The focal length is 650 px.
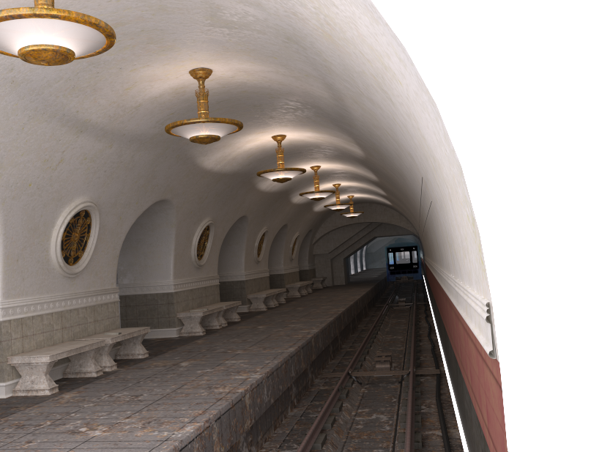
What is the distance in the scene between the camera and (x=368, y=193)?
25614 mm

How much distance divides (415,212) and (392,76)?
11689mm

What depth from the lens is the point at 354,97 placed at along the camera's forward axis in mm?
7119

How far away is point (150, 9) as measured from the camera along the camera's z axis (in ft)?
20.5

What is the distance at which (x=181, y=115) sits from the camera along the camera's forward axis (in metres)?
10.0

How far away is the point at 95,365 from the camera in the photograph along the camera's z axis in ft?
31.0

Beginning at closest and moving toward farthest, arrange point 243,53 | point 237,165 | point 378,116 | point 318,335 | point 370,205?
point 378,116, point 243,53, point 318,335, point 237,165, point 370,205

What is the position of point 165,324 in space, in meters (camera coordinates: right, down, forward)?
(-2.97, 2.16, 14.11)

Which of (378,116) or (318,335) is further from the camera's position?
(318,335)

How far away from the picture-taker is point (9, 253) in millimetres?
8338

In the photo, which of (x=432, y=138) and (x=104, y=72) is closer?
(x=432, y=138)

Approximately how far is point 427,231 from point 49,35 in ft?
32.7

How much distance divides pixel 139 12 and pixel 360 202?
25478mm

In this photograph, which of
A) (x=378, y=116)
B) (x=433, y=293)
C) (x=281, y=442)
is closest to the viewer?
(x=378, y=116)

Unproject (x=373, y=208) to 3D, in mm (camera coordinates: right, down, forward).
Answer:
(3523, -860, 31920)

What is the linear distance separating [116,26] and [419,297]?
31107 millimetres

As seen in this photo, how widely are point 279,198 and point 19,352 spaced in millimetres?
12771

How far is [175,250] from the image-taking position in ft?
46.5

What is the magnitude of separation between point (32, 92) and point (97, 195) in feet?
10.4

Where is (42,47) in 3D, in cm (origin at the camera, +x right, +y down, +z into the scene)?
(-183, -127, 453)

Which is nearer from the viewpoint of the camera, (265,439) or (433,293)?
(265,439)

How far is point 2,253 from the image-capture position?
8.21m

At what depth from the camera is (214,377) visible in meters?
8.64
